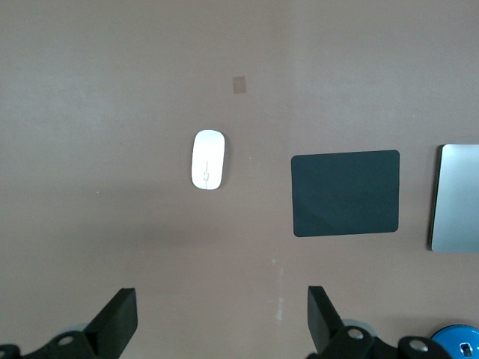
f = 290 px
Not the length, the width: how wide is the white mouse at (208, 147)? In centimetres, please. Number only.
5.7
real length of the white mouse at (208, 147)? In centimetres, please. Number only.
10.9
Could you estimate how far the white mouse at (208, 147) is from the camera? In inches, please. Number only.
21.1
